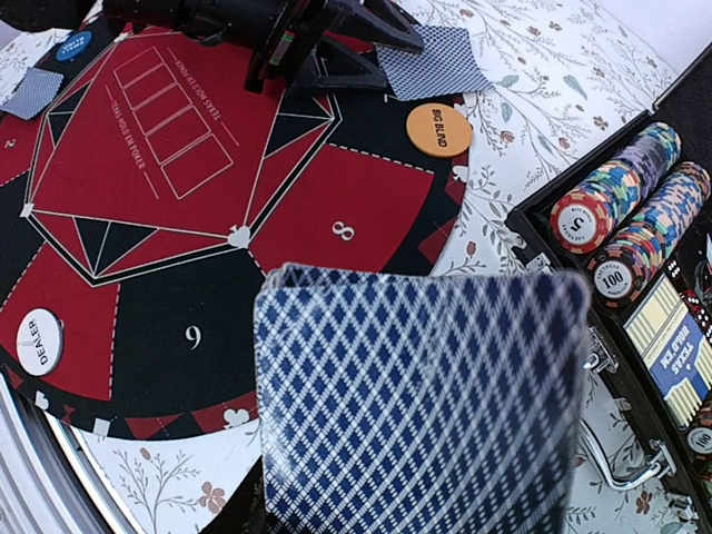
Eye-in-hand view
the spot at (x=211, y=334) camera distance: 208 millimetres.
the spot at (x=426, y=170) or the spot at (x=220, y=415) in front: The spot at (x=220, y=415).
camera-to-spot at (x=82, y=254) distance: 219 millimetres.
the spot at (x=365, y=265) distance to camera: 225 millimetres.
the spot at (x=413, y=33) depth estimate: 234 millimetres.
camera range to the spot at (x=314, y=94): 266 millimetres.
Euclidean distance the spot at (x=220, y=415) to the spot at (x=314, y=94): 231 millimetres.
